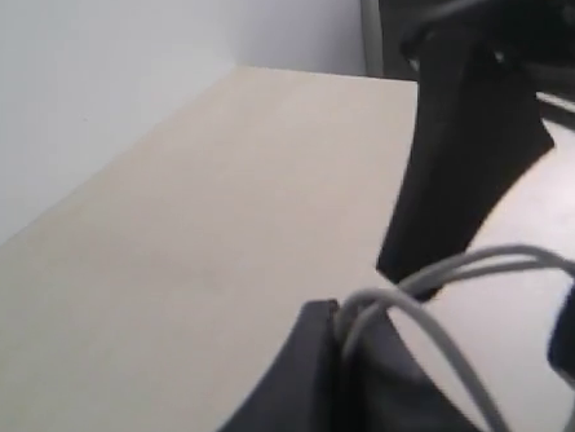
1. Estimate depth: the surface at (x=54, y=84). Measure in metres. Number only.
0.76
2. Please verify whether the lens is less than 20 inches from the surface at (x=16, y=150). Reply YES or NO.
NO
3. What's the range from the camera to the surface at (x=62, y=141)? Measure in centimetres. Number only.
79
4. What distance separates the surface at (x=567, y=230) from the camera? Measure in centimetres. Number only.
62
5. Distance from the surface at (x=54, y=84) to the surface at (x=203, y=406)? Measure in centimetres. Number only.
44
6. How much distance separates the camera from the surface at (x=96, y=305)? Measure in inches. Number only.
25
